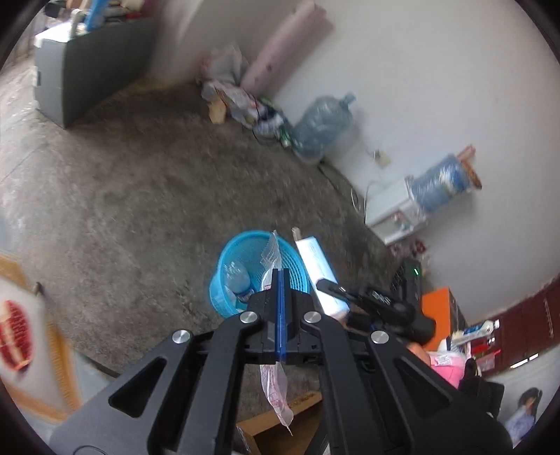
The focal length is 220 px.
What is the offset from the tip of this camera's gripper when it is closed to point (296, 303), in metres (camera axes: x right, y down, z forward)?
(0.007, 0.002, -0.035)

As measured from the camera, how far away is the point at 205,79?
98.2 cm

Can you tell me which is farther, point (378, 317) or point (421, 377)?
point (378, 317)

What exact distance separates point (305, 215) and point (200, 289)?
0.61 m

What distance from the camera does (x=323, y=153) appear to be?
1250 mm

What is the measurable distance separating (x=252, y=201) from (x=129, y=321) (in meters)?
0.64

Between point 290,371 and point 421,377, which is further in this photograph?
point 290,371

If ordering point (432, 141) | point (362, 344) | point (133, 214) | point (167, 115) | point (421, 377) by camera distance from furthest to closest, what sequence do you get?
point (432, 141), point (167, 115), point (133, 214), point (362, 344), point (421, 377)

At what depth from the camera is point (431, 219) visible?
1366 millimetres

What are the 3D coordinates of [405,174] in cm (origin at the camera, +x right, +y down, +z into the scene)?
(82.6, -33.2, 124.7)

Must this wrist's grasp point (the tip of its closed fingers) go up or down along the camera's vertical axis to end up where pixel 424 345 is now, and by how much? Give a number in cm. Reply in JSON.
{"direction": "down", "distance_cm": 10.5}

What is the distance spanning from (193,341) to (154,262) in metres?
0.60

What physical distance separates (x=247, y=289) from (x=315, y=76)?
1256 mm

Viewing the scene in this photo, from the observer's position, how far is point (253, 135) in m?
1.09

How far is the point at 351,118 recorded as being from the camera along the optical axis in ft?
3.50

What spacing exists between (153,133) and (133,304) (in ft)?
2.21

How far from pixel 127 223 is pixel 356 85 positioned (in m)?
1.34

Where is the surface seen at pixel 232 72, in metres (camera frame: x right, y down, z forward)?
(-0.294, -0.910, 1.040)

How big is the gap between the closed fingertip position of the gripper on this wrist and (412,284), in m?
0.19

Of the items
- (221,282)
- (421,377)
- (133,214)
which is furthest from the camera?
(133,214)

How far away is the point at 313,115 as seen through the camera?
1069 millimetres

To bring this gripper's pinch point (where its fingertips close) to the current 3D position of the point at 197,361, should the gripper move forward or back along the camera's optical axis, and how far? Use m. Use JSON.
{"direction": "back", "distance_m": 0.069}

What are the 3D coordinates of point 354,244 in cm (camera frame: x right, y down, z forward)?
(40.5, 11.8, 116.0)

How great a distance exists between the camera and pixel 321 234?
102.8 centimetres

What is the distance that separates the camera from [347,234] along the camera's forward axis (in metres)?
1.16

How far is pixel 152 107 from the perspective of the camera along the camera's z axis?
0.78m

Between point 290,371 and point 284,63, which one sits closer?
point 290,371
